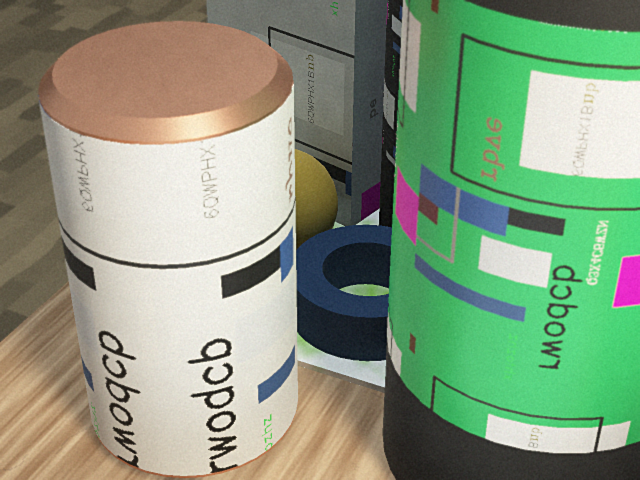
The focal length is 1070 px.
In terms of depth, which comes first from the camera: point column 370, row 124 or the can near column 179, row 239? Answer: can near column 179, row 239
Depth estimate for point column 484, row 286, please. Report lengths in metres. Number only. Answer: 0.252
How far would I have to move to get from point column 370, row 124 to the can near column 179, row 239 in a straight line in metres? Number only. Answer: 0.159
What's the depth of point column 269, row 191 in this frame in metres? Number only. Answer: 0.276
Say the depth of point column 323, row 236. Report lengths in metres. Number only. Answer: 0.390
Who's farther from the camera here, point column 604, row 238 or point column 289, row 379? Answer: point column 289, row 379
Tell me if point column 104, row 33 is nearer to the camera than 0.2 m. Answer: No.
